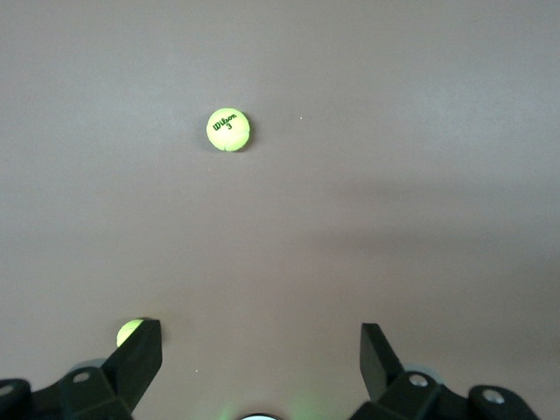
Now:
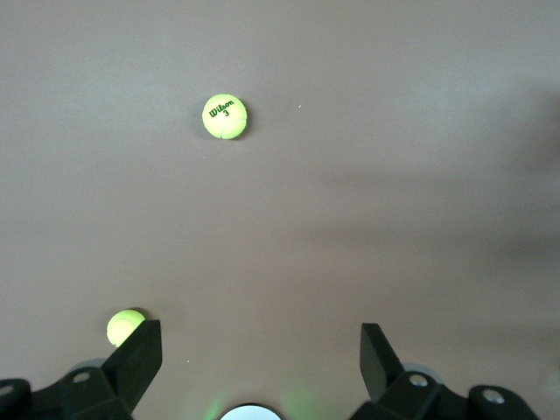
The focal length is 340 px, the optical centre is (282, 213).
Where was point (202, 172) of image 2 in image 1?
[207, 184]
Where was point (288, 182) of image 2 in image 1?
[291, 192]
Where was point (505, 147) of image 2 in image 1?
[507, 153]
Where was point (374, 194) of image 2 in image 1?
[377, 202]
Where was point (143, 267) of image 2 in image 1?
[152, 277]
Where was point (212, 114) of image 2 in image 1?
[215, 127]
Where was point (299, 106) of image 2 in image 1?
[301, 117]
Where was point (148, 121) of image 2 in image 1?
[155, 135]
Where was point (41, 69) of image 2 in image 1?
[55, 89]
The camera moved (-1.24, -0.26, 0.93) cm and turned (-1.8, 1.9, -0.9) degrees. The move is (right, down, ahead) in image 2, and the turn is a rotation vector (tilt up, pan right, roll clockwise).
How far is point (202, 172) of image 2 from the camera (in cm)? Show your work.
In image 1: (207, 184)
Lens distortion: small
Without the rotation = (207, 184) rotated by (1.8, -1.9, 0.9) degrees = (195, 172)
Parallax in x = 195 - 202 = -7 px, too small to triangulate
Depth ~ 58.7 cm
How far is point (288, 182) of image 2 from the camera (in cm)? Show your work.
In image 1: (291, 192)
Lens distortion: small
Without the rotation = (291, 192) rotated by (1.8, -1.9, 0.9) degrees = (280, 181)
Parallax in x = 280 - 288 = -8 px, too small to triangulate
Depth ~ 59.5 cm
